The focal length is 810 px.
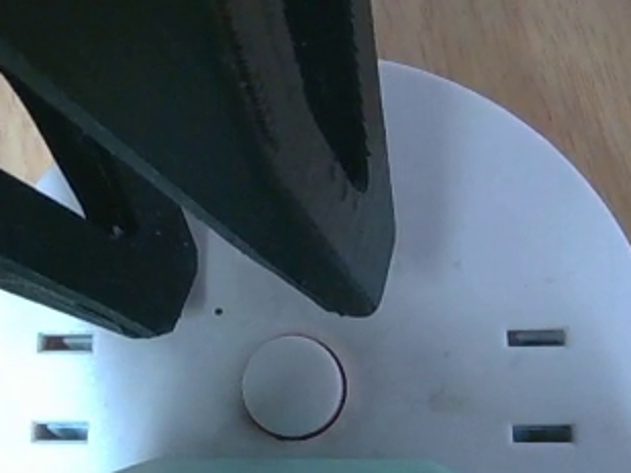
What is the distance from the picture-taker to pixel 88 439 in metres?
0.11

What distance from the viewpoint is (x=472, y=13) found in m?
0.15

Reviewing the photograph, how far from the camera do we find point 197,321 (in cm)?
11.4

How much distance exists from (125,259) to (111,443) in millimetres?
29

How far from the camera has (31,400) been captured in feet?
0.37

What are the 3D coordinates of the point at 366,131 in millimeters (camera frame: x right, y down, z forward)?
(5, -11, 86)

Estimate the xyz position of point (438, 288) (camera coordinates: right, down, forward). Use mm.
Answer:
(17, 7, 112)

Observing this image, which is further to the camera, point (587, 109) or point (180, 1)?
point (587, 109)

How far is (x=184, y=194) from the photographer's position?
2.52 inches

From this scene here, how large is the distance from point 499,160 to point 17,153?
0.303ft

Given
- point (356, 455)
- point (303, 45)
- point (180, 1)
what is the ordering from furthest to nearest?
point (356, 455) > point (303, 45) > point (180, 1)

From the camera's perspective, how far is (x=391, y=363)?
111 mm

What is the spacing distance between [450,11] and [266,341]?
7.7 cm

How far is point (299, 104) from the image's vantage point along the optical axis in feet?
0.21

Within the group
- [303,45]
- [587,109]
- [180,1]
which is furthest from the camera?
[587,109]

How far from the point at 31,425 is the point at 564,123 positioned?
4.06 inches

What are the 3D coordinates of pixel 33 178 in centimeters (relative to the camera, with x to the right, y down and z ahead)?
(-5.4, -1.1, 15.2)

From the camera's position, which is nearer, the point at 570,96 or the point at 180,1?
the point at 180,1

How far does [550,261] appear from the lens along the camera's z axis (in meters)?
0.11

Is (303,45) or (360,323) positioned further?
(360,323)

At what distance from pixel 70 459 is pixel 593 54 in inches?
4.47

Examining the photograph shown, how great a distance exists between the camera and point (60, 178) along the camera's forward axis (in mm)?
126
